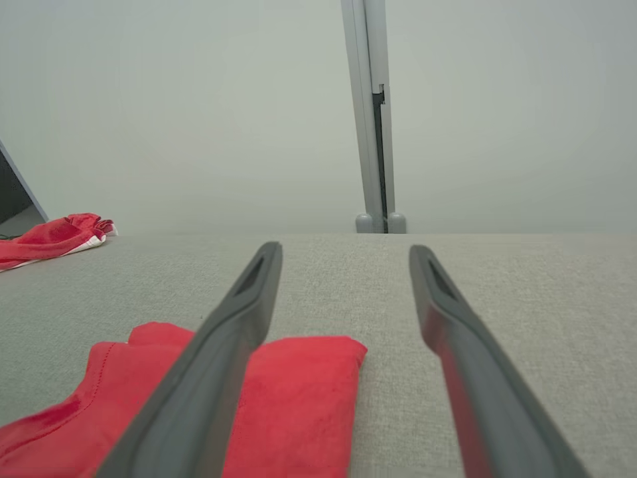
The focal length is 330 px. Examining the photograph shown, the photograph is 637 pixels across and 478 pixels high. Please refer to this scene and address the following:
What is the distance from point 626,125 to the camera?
18.35 inches

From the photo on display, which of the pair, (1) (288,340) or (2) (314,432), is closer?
(2) (314,432)

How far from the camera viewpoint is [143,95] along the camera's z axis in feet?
2.296

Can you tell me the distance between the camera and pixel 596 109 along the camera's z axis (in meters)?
0.470

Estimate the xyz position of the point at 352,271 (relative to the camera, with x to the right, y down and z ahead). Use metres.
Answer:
(0.036, 0.034, 0.340)

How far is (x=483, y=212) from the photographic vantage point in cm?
62.0

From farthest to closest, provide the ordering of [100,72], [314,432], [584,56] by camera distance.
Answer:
[100,72], [584,56], [314,432]

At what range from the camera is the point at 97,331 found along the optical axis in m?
0.327

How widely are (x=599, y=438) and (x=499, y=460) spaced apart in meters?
0.190

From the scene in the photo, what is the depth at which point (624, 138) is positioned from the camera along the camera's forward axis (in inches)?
18.73

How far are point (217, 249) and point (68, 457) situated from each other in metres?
0.285

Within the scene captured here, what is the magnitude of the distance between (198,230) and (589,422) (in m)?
0.848

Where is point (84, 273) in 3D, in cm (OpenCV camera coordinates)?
(-30.5, 4.6, 44.5)

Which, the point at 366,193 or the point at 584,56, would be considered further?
the point at 366,193

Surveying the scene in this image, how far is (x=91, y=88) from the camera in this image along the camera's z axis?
729 millimetres

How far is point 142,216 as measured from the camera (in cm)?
89.7

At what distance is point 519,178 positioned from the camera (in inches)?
22.19

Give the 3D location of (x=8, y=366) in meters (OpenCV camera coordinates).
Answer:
(-0.285, 0.118, 0.310)

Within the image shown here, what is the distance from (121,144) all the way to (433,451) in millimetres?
876

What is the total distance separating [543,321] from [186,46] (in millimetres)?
711

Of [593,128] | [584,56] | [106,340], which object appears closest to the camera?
[106,340]

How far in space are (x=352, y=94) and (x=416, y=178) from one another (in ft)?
0.652

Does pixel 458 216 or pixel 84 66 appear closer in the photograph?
pixel 458 216
